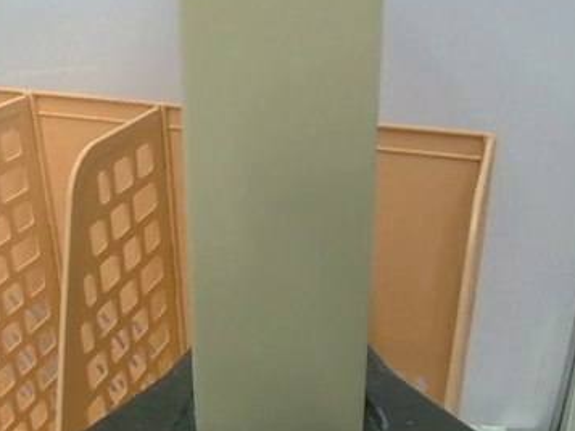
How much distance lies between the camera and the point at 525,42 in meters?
0.43

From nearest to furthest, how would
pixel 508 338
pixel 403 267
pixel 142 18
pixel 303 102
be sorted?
1. pixel 303 102
2. pixel 403 267
3. pixel 142 18
4. pixel 508 338

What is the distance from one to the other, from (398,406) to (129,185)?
26.2 centimetres

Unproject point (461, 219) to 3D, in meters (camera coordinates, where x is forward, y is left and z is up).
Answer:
(0.331, -0.082, -0.002)

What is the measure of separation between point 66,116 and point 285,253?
1.074 ft

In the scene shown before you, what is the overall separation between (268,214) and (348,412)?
2.8cm

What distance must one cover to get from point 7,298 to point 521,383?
376mm

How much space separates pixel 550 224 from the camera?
478mm

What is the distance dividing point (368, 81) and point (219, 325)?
0.106ft

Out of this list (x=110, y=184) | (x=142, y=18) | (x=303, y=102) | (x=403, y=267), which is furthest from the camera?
(x=142, y=18)

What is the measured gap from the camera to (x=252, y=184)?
7.4cm

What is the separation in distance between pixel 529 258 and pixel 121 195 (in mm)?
298

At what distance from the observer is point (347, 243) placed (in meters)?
0.08

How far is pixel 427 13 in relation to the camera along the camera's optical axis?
427mm

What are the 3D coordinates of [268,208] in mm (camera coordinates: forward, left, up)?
(75, 2, 1)

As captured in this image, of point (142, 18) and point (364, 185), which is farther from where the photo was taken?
point (142, 18)

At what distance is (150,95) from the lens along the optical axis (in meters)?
0.46

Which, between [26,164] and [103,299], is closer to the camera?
[103,299]

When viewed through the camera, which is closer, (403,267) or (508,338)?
(403,267)

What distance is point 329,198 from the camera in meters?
0.07

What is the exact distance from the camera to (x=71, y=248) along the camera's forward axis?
0.29 meters

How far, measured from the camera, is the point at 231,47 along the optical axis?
69mm

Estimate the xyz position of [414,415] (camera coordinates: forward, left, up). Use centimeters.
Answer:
(8.9, -1.6, -2.6)
